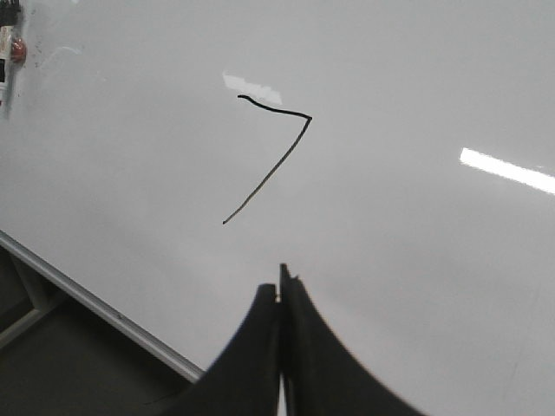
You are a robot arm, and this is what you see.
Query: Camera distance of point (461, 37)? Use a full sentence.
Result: From where the picture was taken, point (461, 37) is about 327 millimeters away.
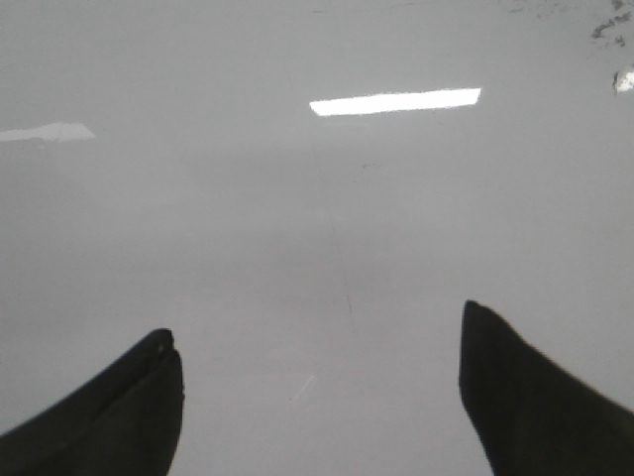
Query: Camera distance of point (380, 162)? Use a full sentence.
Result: From where the picture was taken, point (380, 162) is about 330 millimeters away.
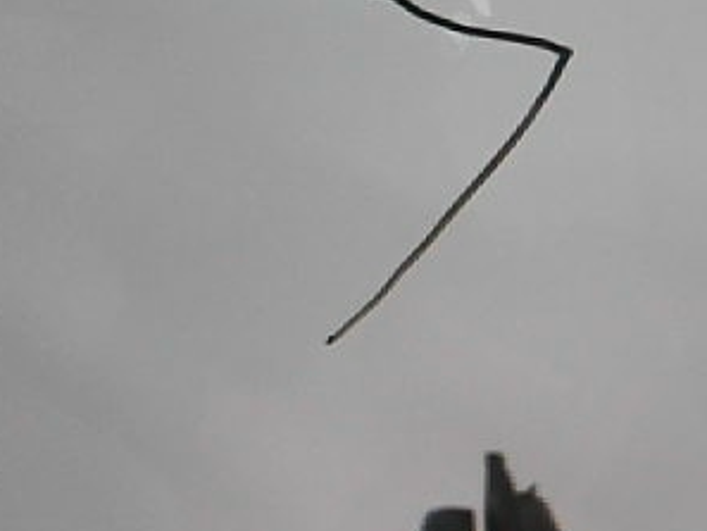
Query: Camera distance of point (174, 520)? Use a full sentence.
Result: From where the picture was taken, point (174, 520) is about 458 millimeters away.
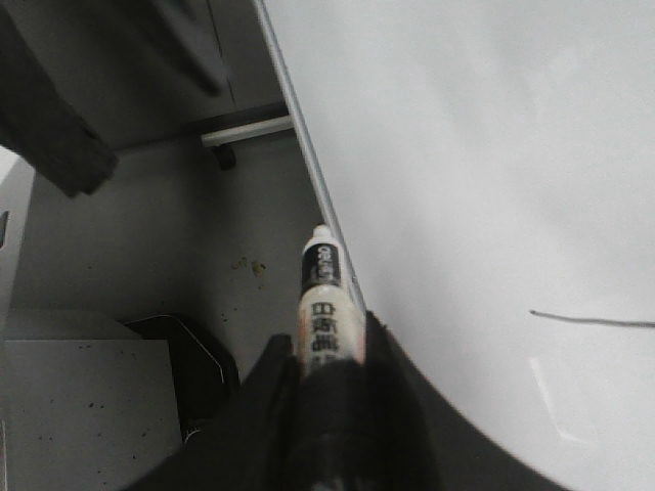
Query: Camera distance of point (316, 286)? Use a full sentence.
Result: From where the picture was taken, point (316, 286) is about 147 millimeters away.
